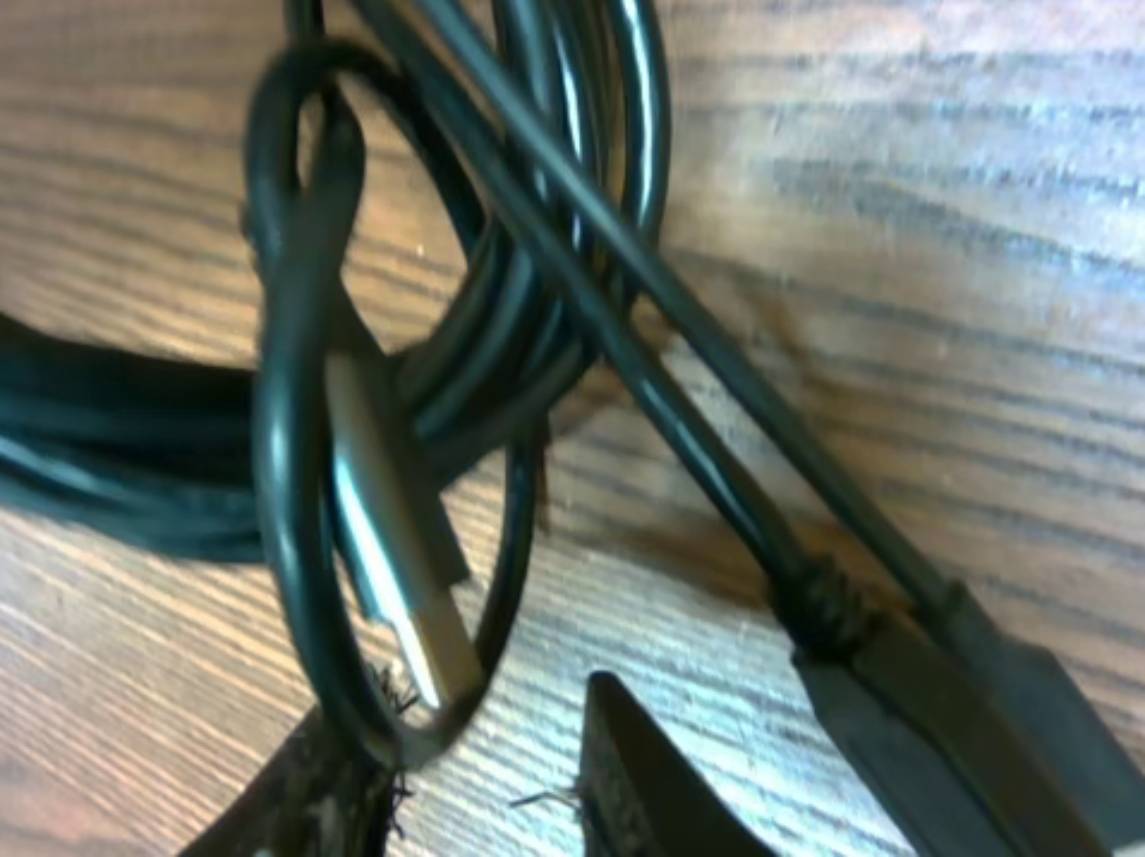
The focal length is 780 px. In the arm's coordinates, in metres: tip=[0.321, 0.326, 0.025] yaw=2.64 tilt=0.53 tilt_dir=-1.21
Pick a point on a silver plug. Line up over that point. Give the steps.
Silver plug: at (410, 582)
Spot straight below the gripper: (581, 623)
Gap right in the picture: about 0.005 m (as if seen from straight overhead; perspective puts the point's pixel left of the landing spot)
Gap up in the picture: about 0.024 m
Picture right, in the arm's axes = (cos(yaw), sin(yaw)) = (cos(2.64), sin(2.64)) = (-0.877, 0.481)
Picture up, in the arm's axes = (-sin(yaw), cos(yaw)) = (-0.481, -0.877)
Move = gap right * picture right + gap up * picture up = 0.005 * (-0.877, 0.481) + 0.024 * (-0.481, -0.877) = (-0.016, -0.019) m
New position = tip + move = (0.321, 0.326) + (-0.016, -0.019) = (0.305, 0.307) m
Distance to move = sqrt((-0.016)^2 + (-0.019)^2) = 0.025 m
Lined up already (within 0.02 m)? 0.025 >= 0.02, so no
